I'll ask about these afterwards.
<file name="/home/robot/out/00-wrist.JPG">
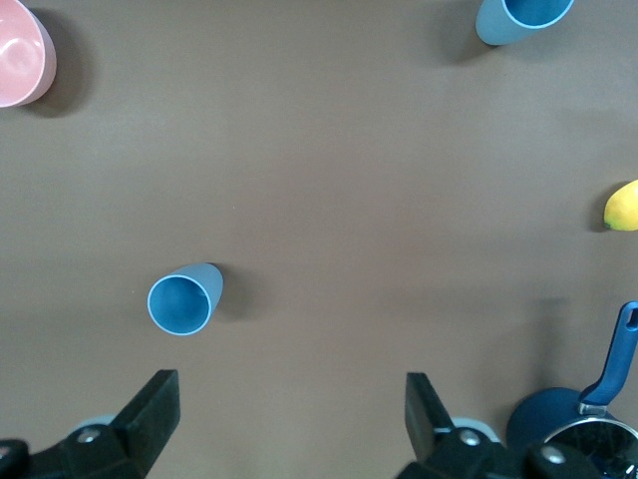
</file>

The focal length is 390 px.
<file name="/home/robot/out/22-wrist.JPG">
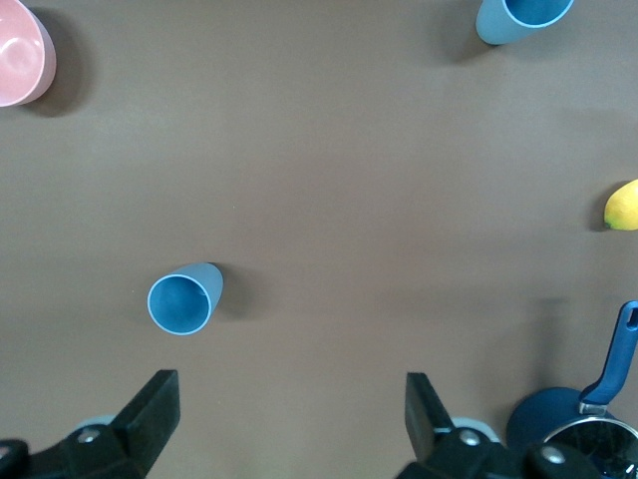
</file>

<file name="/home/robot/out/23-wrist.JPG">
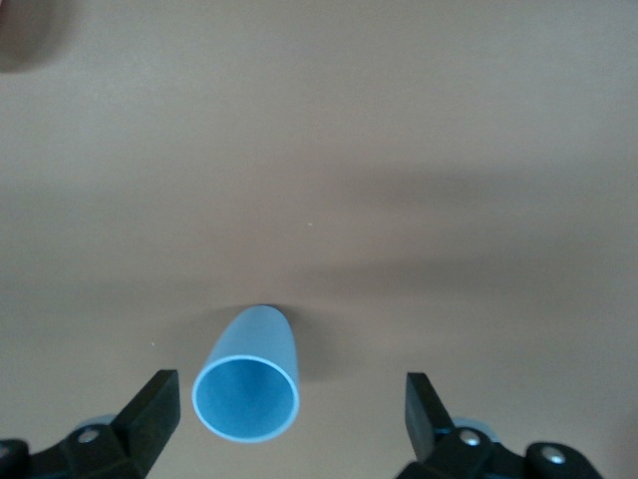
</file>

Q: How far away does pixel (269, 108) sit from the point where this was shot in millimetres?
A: 323mm.
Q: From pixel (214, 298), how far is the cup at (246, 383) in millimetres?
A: 86mm.
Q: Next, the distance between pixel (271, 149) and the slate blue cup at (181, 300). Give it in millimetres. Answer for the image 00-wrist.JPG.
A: 242mm.
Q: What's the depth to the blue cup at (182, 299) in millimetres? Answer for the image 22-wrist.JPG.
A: 531mm.
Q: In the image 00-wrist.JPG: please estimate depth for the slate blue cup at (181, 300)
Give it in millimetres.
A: 528mm.
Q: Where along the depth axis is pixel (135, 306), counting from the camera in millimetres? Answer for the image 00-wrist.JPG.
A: 578mm.
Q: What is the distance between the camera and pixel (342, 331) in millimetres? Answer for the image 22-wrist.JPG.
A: 580mm.
